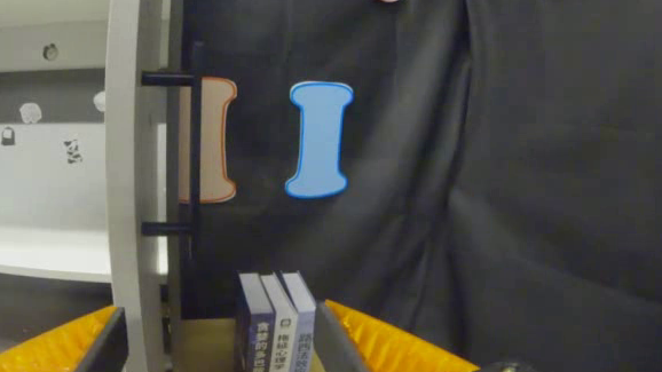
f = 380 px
(1) How far away does point column 469, row 224 sit from the point where this was shot, in cm? Format: JSON
Solution: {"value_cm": 97.6}
(2) Depth reading at point column 191, row 23, in cm? Format: JSON
Solution: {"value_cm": 68.3}
(3) Depth of point column 2, row 253 from the viewer, in cm? Format: JSON
Solution: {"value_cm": 39.9}
(4) Quick one: depth of point column 134, row 295, in cm? Format: JSON
Solution: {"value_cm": 18.6}
(5) Is the camera closer to point column 26, row 133 than to point column 414, row 77? Format: JSON
Solution: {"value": true}
(6) Camera-to-point column 518, row 37 range, in cm? Format: JSON
Solution: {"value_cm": 82.5}
